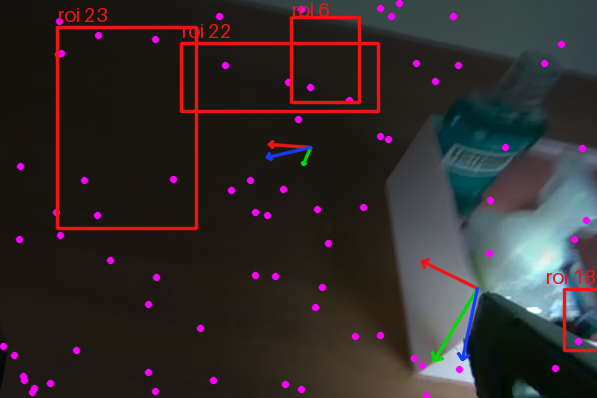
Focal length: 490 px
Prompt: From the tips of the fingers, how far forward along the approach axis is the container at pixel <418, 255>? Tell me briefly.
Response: 9.5 in along the approach axis.

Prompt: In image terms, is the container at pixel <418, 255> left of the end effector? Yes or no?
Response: no

